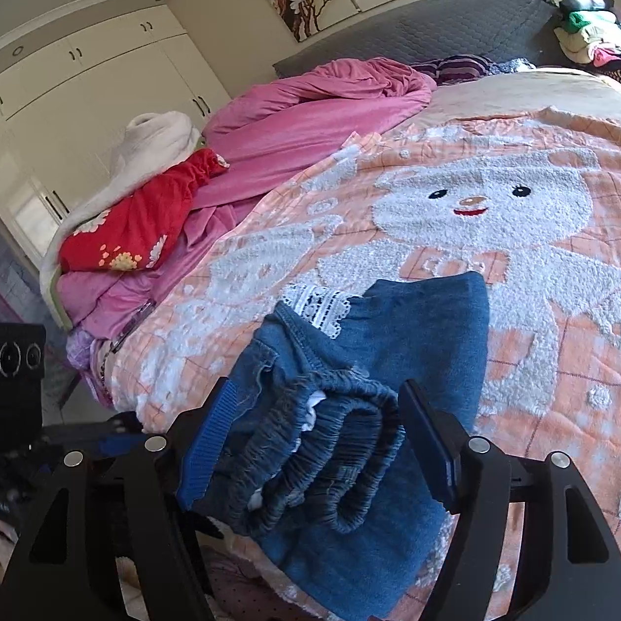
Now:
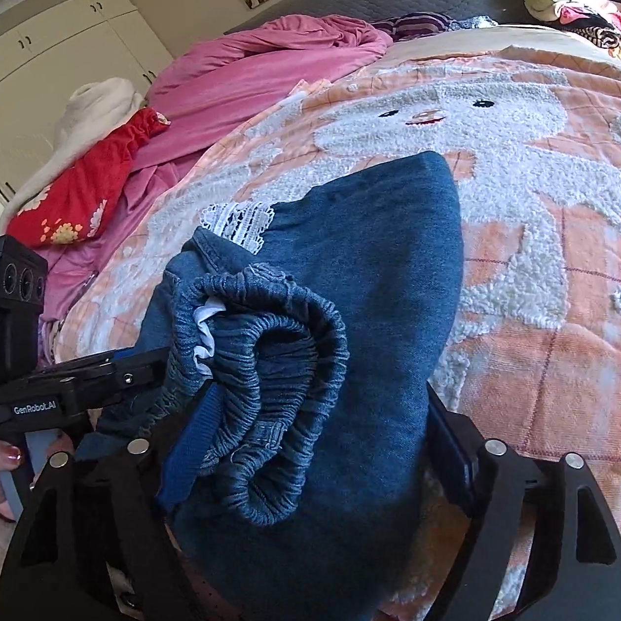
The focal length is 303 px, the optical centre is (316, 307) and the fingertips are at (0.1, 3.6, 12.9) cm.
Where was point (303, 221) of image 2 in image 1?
[372, 316]
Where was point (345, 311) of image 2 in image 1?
[403, 396]
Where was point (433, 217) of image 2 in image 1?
[469, 333]
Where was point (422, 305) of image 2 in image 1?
[456, 399]
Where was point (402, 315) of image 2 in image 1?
[442, 404]
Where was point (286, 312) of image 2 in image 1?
[370, 400]
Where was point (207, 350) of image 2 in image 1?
[309, 426]
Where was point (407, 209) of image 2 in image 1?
[451, 323]
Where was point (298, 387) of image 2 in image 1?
[367, 446]
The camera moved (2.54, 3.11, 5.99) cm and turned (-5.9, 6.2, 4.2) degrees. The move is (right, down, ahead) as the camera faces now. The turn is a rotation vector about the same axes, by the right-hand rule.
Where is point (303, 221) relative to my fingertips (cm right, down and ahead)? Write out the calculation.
Same point in image 1: (372, 316)
Lens distortion: small
Without the rotation = (372, 316) rotated by (5.9, -6.2, -4.2) degrees = (338, 282)
Shift in y = 282 - 221 = 61 px
Pixels from centre = 282 - 307 = -25 px
Depth = (focal length * move down - pixels from centre * move ahead) / shift = (303 * 3.11 - (-25) * 5.99) / 61 = (942.33 - (-149.75)) / 61 = 1092.08 / 61 = 17.9 cm
Right of the camera = (x - centre x) * depth / focal length = (303 - 316) * 17.9 / 303 = -0.8 cm
Down from the camera = (y - centre y) * depth / focal length = (221 - 307) * 17.9 / 303 = -5.1 cm
From the fingertips = (right, down, depth) - fingertips = (-0.8, -5.1, 17.9) - (0.1, 3.6, 12.9) = (-0.9, -8.7, 5.0) cm
Is that point where the fingertips would close? no
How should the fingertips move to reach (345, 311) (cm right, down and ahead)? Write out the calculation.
Same point in image 1: (403, 396)
Lens distortion: too large to triangulate
Estimated depth ~ 12.8 cm
Right of the camera = (x - centre x) * depth / focal length = (345 - 316) * 12.8 / 303 = 1.2 cm
Down from the camera = (y - centre y) * depth / focal length = (311 - 307) * 12.8 / 303 = 0.2 cm
From the fingertips = (right, down, depth) - fingertips = (1.2, 0.2, 12.8) - (0.1, 3.6, 12.9) = (1.1, -3.4, -0.1) cm
Is that point where the fingertips would close? no
